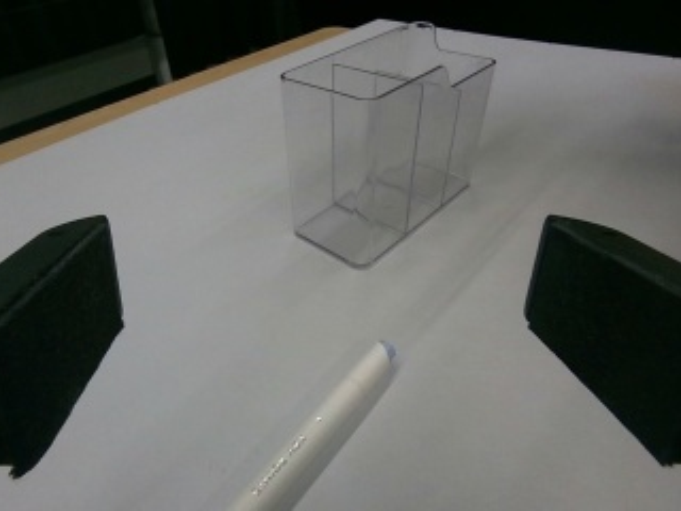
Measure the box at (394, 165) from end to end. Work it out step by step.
Actual span ≈ 13.2 cm
Edges: (384, 32), (401, 242)
Span in the image = sqrt((401 - 384)^2 + (242 - 32)^2) = 211 px
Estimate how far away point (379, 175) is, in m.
0.237
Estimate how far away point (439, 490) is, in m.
0.175
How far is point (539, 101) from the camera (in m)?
0.442
